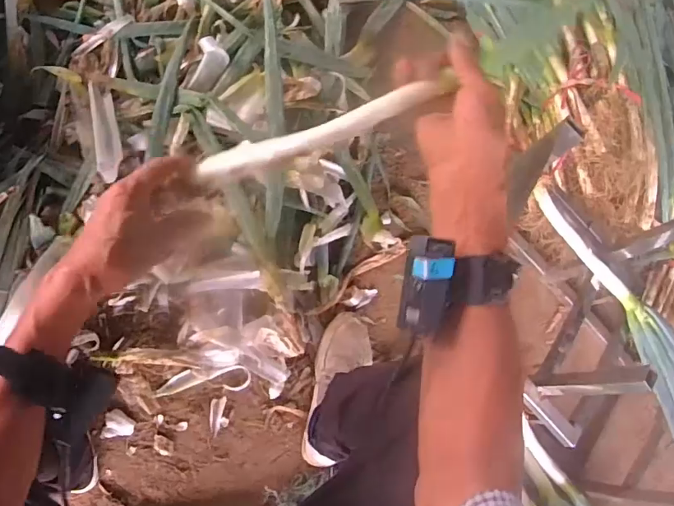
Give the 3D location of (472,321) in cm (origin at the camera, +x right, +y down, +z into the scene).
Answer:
(10.4, 5.2, 37.2)

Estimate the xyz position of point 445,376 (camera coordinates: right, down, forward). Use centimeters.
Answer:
(8.7, 9.5, 38.0)

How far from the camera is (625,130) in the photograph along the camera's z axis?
3.026 feet

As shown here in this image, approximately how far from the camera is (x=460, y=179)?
15.32 inches

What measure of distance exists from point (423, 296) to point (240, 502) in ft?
1.964

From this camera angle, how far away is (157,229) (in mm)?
371

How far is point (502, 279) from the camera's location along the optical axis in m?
0.380

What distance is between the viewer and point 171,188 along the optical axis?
422 mm

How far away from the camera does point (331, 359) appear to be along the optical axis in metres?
0.843

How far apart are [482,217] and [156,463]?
658 millimetres

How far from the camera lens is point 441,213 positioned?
1.302 ft

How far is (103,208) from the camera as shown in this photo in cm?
35.7

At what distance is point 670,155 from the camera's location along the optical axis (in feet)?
3.142

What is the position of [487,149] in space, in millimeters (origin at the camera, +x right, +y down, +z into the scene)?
(122, -77, 384)
